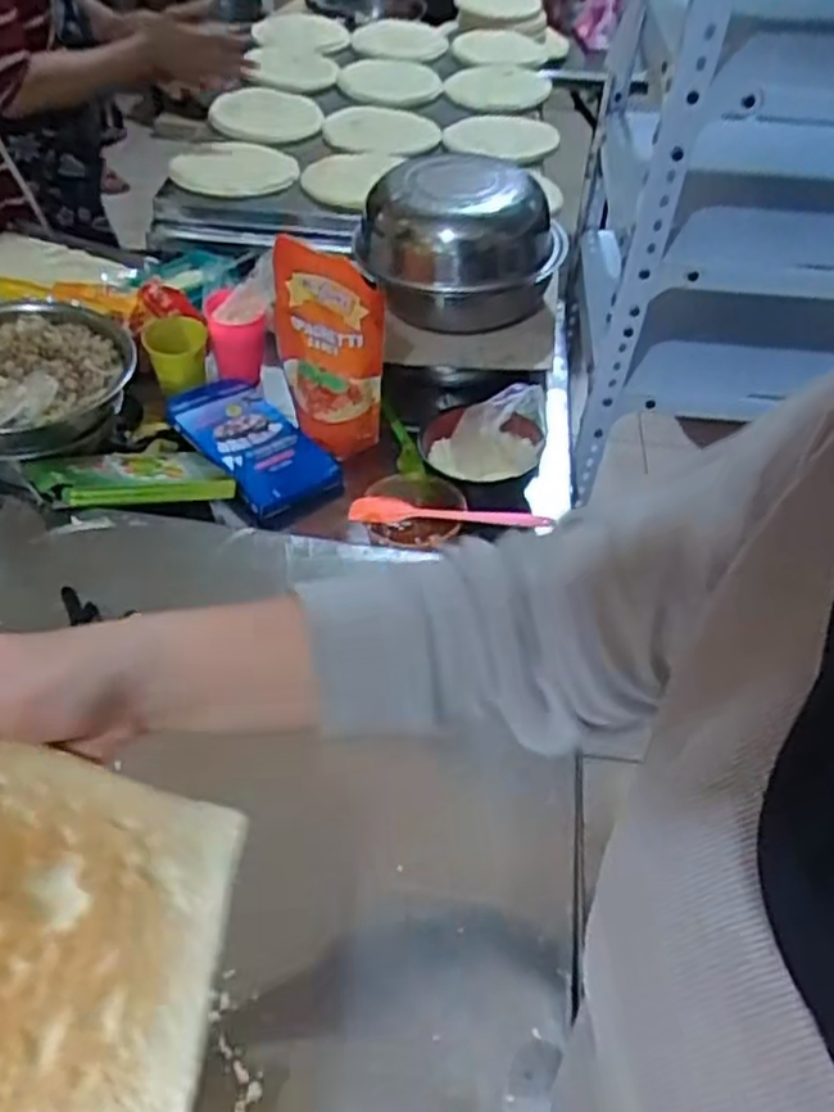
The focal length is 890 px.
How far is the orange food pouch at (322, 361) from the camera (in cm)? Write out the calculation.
Edge pixels: (330, 253), (334, 456)
Physical size ≈ 23.0 cm
Size in pixels = √((334 − 330)² + (456 − 253)²) = 203 px
Distance from the camera = focal length × physical size ÷ size in pixels = 890 × 23.0 ÷ 203 = 100.8 cm
